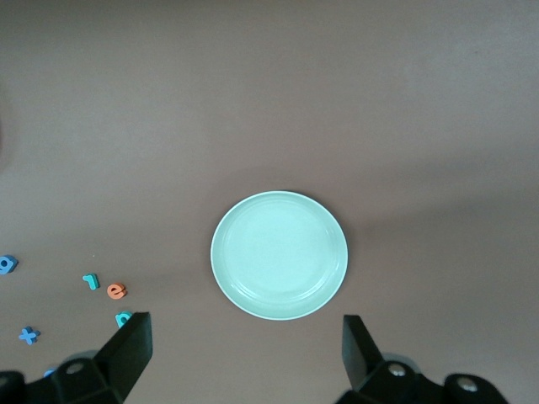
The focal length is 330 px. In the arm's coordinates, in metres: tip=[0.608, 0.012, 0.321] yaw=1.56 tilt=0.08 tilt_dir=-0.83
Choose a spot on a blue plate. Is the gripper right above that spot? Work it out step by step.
Blue plate: pixel (280, 252)
Spot straight below the gripper: (275, 207)
Error right in the image ≈ 0.007 m
Error up in the image ≈ -0.070 m
Image right, in the arm's axes = (cos(yaw), sin(yaw)) = (cos(1.56), sin(1.56)) = (0.011, 1.000)
Image up, in the arm's axes = (-sin(yaw), cos(yaw)) = (-1.000, 0.011)
Move = error right × image right + error up × image up = 0.007 × (0.011, 1.000) + (-0.070) × (-1.000, 0.011) = (0.070, 0.006) m
Goal = tip + move = (0.608, 0.012) + (0.070, 0.006) = (0.678, 0.018) m
Length of the move = √(0.070² + 0.006²) = 0.070 m
Lined up (within 0.02 m)? 0.070 ≥ 0.02, so no
